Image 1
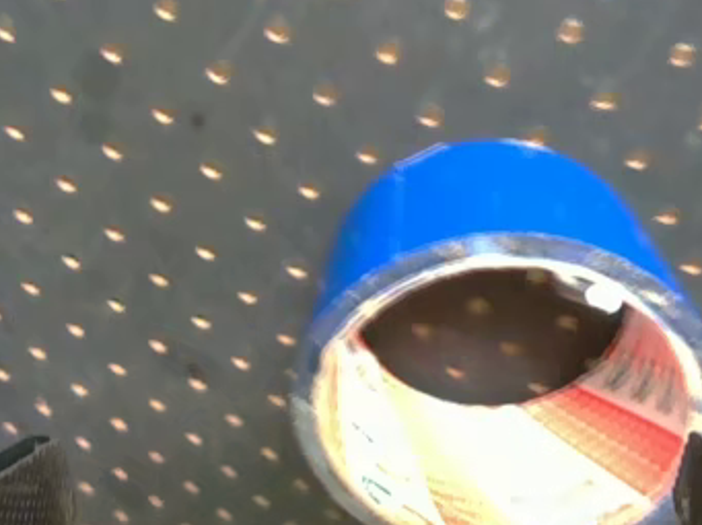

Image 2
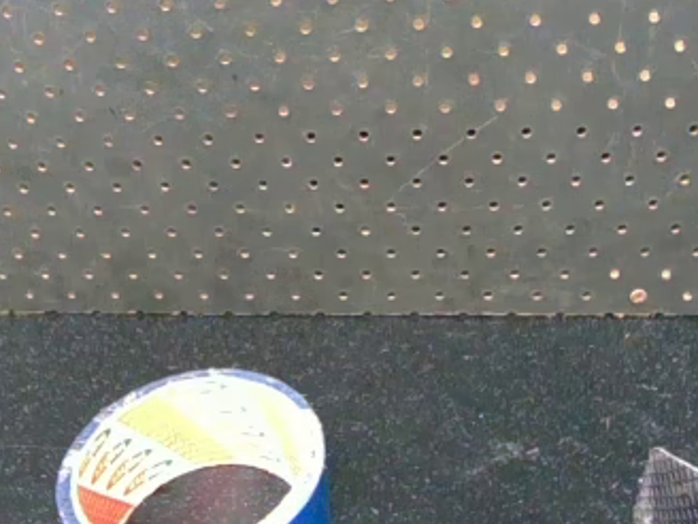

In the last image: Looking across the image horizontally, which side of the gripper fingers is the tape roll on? Left
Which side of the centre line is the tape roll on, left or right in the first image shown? Right
